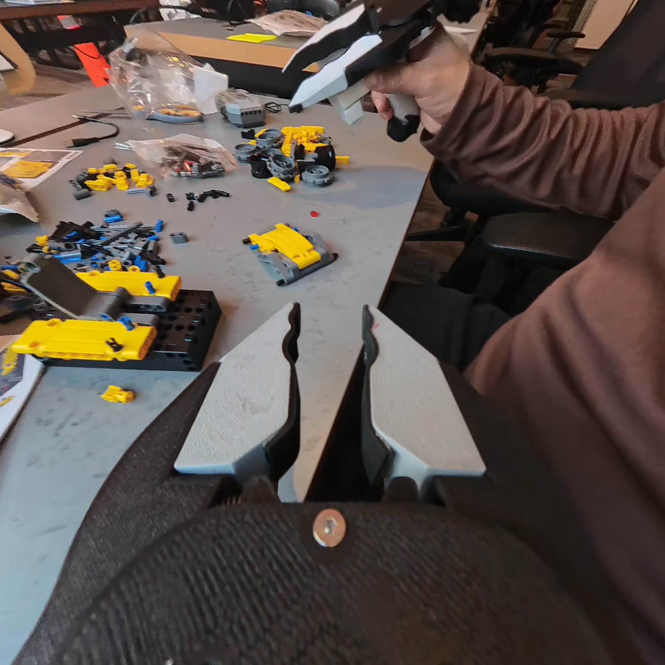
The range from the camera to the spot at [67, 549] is 13 cm.
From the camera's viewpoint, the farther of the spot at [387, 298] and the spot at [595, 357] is the spot at [387, 298].
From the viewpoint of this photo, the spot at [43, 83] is 287 cm away.
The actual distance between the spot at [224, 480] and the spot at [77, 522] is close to 14 cm.
